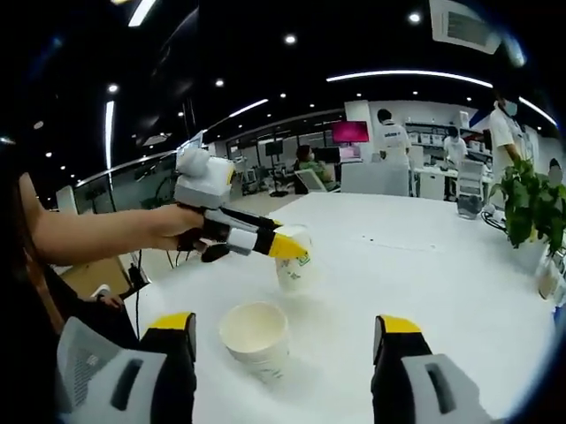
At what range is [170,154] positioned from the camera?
4.734 meters

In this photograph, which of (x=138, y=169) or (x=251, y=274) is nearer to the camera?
(x=251, y=274)

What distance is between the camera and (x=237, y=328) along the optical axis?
183 millimetres

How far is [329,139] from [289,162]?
4.230ft

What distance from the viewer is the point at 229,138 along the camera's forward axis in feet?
15.977

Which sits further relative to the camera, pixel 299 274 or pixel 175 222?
pixel 299 274

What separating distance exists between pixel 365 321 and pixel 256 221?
25.2cm

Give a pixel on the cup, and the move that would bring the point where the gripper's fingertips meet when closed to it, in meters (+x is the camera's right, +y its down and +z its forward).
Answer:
(294, 261), offset (0.005, -0.009, 0.123)

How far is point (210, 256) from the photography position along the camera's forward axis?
561 millimetres

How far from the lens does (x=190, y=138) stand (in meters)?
0.578

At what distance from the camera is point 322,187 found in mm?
2064

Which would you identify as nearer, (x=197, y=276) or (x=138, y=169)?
(x=197, y=276)

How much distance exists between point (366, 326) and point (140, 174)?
21.278 ft

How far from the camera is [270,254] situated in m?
0.226

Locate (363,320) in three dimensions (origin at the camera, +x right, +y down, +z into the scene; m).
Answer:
(0.139, 0.160, 0.272)

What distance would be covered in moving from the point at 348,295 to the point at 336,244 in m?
0.223

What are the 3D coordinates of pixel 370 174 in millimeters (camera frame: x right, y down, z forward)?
(540, -329, 1024)

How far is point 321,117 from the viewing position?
14.641 ft
